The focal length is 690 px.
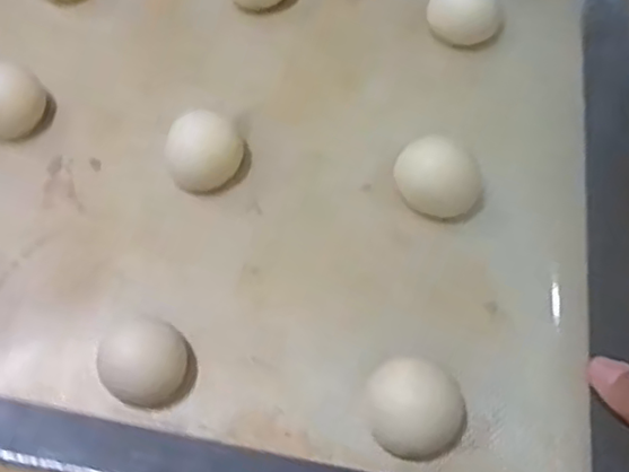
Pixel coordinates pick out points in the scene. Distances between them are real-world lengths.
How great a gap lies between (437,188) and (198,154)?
130 mm

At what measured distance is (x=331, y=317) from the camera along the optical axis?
1.173ft

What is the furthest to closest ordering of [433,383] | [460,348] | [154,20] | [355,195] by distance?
1. [154,20]
2. [355,195]
3. [460,348]
4. [433,383]

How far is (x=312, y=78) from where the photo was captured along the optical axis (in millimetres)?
431

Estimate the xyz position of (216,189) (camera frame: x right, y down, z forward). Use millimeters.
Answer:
(-56, -26, 384)

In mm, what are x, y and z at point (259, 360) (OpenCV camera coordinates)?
(-29, 62, 343)

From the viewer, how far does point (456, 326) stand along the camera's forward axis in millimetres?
364

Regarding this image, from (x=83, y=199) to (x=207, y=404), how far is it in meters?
0.139

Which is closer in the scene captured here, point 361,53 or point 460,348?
point 460,348

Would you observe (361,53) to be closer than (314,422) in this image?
No

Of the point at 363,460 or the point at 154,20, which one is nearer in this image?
the point at 363,460

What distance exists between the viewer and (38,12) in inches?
17.15

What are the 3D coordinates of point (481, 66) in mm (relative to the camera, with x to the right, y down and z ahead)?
(98, -103, 437)

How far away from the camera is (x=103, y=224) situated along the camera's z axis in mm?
371

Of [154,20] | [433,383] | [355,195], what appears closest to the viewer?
[433,383]

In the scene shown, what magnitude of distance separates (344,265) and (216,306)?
7.2cm

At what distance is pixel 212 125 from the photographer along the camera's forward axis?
37.9cm

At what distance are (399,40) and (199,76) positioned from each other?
0.420 feet

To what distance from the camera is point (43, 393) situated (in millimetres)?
323

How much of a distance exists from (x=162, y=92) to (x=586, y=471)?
0.299 meters

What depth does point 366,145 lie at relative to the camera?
0.412 meters

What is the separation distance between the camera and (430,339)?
36.0 cm

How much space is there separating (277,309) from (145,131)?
0.136m
